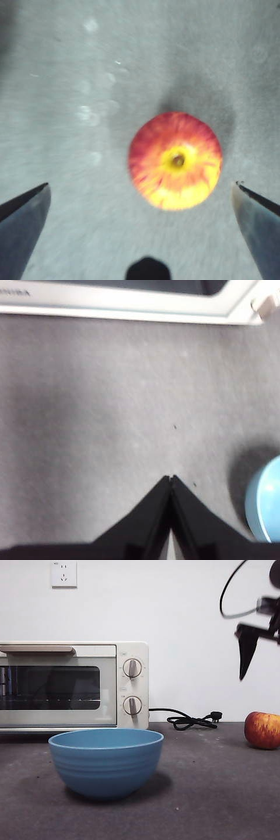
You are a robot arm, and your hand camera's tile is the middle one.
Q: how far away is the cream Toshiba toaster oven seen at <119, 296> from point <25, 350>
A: 11.7 cm
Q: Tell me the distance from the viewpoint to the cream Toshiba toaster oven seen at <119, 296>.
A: 32.5 cm
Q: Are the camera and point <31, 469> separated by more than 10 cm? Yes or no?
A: Yes
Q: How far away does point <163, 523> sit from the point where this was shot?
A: 10.2 cm
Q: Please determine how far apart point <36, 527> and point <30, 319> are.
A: 22.6 cm
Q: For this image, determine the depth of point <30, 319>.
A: 35.5 cm
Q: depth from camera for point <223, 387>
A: 39.8 cm
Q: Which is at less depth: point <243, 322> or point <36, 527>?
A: Point <36, 527>
